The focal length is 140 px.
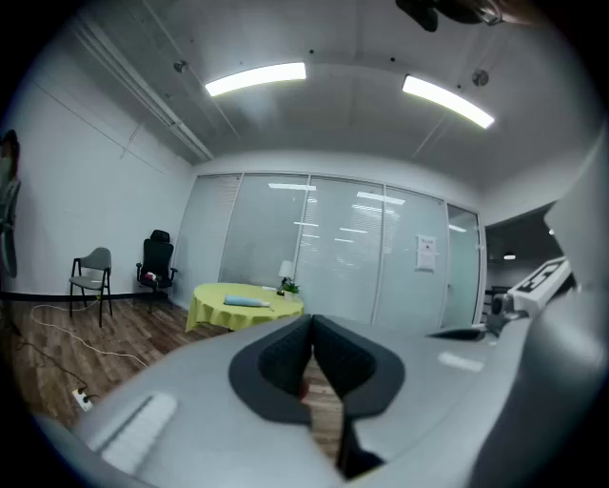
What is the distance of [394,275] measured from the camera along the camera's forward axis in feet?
5.446

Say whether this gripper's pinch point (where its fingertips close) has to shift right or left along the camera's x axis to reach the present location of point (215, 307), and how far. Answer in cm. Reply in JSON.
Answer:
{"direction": "left", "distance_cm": 59.2}

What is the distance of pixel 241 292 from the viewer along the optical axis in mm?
1275

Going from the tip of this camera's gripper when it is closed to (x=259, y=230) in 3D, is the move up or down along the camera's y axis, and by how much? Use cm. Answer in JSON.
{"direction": "up", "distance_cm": 23.6}

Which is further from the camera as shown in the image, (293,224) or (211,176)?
(211,176)

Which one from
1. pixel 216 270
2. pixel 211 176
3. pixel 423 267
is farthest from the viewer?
pixel 211 176

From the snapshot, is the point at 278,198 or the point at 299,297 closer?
the point at 299,297

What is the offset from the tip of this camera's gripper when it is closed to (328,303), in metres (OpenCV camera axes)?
(0.263, 0.690, 1.574)

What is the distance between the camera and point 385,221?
1.783 meters

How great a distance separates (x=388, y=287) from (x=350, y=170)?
172.0cm

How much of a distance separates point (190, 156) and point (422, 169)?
4280mm

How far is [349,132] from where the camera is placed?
204.1 centimetres

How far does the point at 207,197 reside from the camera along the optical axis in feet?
6.888

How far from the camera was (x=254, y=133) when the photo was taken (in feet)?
7.286

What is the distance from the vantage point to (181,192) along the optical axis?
205.9 cm

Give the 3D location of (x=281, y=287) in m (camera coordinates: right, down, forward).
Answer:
(-0.279, 0.478, 1.508)

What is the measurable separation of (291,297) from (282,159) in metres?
2.014

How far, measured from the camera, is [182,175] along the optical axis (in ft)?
6.634

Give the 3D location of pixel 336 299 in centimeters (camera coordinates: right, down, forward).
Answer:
(36.5, 69.6, 168.3)

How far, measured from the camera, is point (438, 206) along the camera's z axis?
1.747 m

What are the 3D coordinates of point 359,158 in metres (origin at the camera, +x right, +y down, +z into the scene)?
(0.810, -1.313, 1.960)

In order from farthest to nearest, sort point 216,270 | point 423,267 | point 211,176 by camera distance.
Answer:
point 211,176 → point 216,270 → point 423,267

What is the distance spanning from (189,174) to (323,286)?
3152 millimetres

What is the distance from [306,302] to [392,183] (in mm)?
2062

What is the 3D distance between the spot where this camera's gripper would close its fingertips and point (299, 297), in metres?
1.735

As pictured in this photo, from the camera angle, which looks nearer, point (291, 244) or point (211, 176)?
point (291, 244)

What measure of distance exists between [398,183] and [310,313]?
7.278ft
